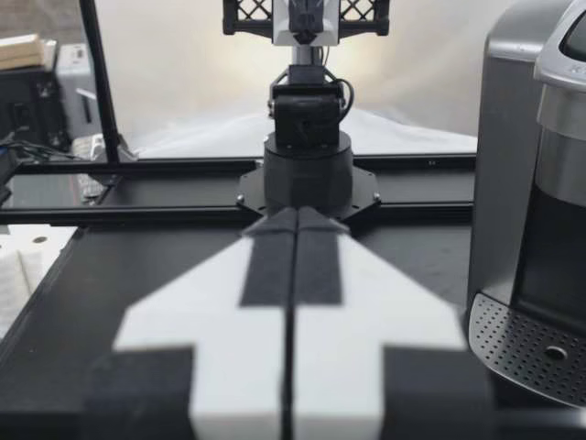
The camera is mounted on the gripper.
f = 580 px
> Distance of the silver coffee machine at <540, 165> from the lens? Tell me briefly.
Maybe 42.8 cm.
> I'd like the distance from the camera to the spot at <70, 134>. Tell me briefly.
The camera is 291.7 cm from the spot at <70, 134>.
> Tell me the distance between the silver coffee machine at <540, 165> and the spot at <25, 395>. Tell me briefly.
Around 48.1 cm.
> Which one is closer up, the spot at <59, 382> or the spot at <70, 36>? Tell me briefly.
The spot at <59, 382> is closest.
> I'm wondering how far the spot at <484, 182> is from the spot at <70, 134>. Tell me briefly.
Just about 273.4 cm.
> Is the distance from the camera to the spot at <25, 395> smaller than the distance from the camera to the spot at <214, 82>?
yes
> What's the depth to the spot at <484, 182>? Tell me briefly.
54.0 cm or so.
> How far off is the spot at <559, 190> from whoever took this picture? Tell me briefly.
I'd estimate 41.6 cm.
